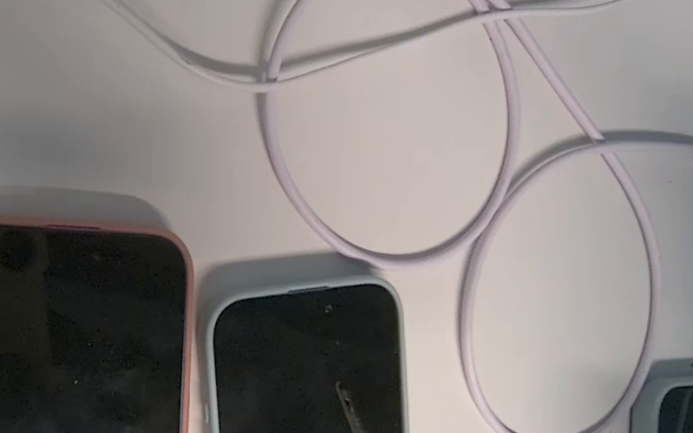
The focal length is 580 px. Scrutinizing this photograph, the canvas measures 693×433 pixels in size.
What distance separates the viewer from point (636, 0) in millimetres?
289

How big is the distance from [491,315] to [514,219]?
0.122ft

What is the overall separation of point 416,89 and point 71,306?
143 mm

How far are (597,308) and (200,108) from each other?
0.623 feet

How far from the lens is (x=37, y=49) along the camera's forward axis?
0.16 m

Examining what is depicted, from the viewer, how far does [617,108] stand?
28.3 cm

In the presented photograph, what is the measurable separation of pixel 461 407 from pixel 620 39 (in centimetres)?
16.3

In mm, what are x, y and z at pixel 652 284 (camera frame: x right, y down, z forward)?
(130, 29, 294)

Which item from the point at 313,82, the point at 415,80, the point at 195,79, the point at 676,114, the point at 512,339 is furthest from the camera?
the point at 676,114

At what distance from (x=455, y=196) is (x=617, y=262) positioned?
0.09 metres

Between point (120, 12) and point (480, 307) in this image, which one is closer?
point (120, 12)

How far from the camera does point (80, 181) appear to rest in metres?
0.16

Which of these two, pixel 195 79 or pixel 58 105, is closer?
pixel 58 105

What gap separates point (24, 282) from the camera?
0.15 meters

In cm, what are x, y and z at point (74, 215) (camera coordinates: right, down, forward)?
(-8.2, 0.0, 16.1)

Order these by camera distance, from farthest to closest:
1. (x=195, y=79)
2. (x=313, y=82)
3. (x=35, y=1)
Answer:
(x=313, y=82)
(x=195, y=79)
(x=35, y=1)

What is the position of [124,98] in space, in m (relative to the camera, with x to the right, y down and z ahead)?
(-0.069, -0.034, 0.170)

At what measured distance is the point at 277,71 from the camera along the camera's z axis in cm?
19.5

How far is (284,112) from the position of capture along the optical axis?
0.652 ft

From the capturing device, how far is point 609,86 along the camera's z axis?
0.919 feet

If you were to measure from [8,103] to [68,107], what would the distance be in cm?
1.7

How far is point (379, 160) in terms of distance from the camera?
0.716 ft

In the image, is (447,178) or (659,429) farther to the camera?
(659,429)
